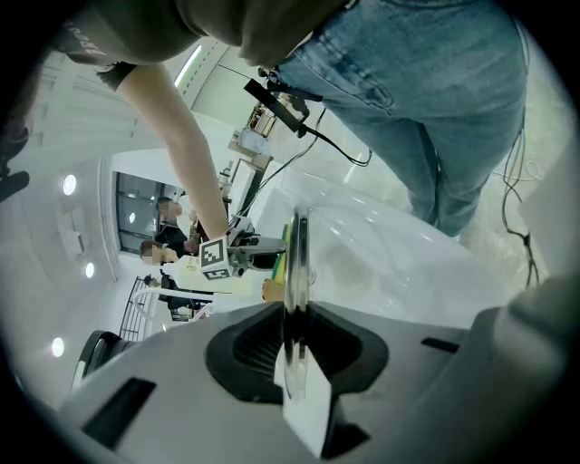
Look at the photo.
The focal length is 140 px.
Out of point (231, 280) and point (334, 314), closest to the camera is point (334, 314).
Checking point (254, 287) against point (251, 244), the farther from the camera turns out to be point (254, 287).
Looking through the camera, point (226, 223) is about 32 centimetres away.
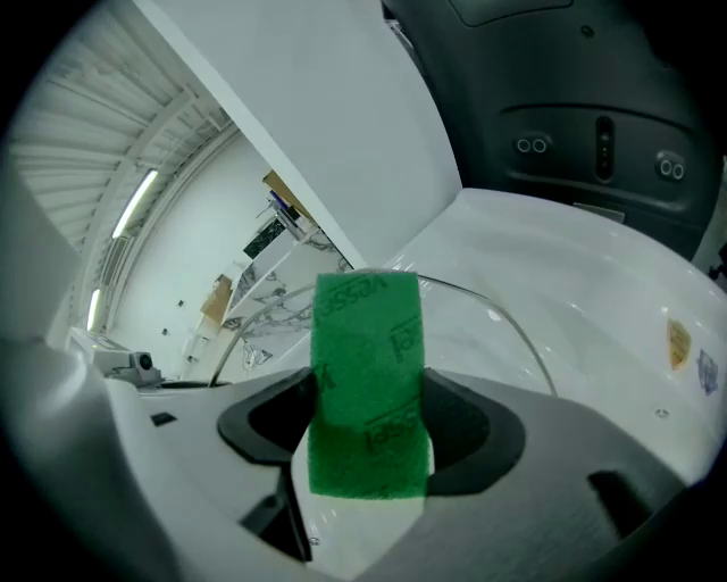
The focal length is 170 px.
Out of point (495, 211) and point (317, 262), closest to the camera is point (495, 211).
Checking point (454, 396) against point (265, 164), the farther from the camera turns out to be point (265, 164).
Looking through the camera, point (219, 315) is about 268 centimetres away.
